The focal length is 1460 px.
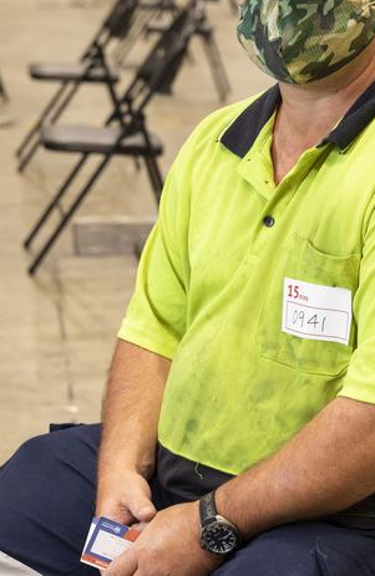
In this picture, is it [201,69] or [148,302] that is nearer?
[148,302]

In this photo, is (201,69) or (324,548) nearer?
(324,548)

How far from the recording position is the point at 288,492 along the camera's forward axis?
1.71m

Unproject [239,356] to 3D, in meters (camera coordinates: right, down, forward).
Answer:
(0.07, 0.09, 1.83)

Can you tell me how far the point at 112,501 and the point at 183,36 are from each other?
3785mm

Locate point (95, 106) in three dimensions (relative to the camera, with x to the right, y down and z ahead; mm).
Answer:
(-551, -1089, 8776)

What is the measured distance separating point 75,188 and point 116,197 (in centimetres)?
22

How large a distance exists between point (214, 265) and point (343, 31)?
0.34 meters

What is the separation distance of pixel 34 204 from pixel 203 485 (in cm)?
444

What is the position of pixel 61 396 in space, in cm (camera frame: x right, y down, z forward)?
(-34, 29, 395)

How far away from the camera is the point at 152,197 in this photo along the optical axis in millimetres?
6453

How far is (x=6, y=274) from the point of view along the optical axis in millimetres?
5152

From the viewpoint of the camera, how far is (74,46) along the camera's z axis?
11.6m

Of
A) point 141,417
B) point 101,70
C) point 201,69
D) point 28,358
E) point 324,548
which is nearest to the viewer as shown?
point 324,548

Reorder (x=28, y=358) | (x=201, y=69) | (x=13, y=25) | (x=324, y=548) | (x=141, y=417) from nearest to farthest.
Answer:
(x=324, y=548) → (x=141, y=417) → (x=28, y=358) → (x=201, y=69) → (x=13, y=25)

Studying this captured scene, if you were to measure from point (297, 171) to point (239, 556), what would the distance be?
48cm

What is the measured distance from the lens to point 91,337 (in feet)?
14.6

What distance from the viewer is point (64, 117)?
27.6 ft

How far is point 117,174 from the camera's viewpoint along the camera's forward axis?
270 inches

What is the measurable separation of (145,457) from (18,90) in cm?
760

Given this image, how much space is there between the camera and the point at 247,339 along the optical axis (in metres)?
1.83

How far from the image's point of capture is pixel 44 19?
1362cm

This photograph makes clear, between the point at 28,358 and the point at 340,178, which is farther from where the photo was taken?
the point at 28,358
